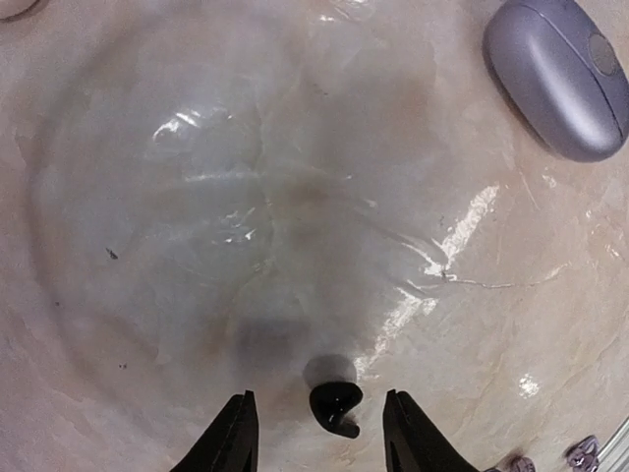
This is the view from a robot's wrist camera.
true distance the surface at (476, 416) to the black comma-shaped earbud located at (335, 403) ... 67 mm
point-to-point distance the surface at (114, 57)–the surface at (593, 184) ... 186 mm
less depth (the black comma-shaped earbud located at (335, 403) vs the surface at (511, 44)) ... the surface at (511, 44)
distance from camera to the surface at (476, 416) ... 127 mm
camera range to the surface at (20, 223) ... 102 mm
depth to the surface at (114, 57) ... 93 mm
